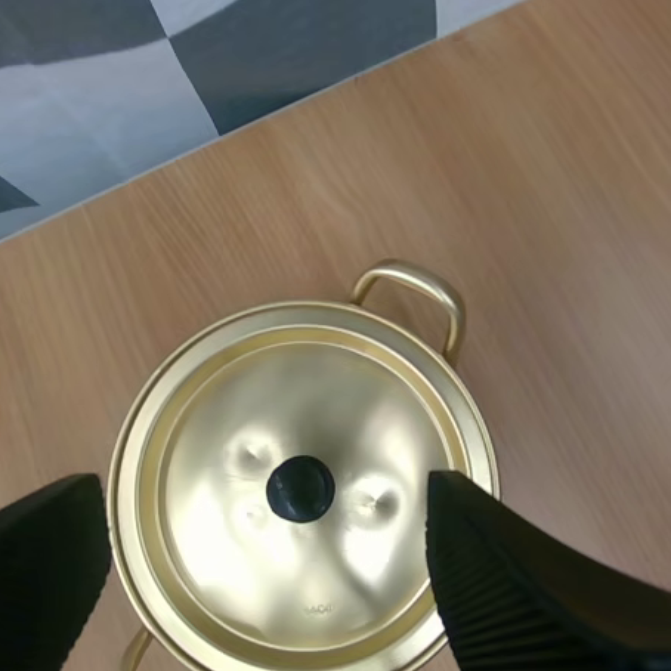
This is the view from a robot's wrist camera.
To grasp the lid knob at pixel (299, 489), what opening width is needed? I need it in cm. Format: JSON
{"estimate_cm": 2.9}
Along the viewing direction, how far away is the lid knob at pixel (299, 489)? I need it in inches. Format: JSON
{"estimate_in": 8.9}
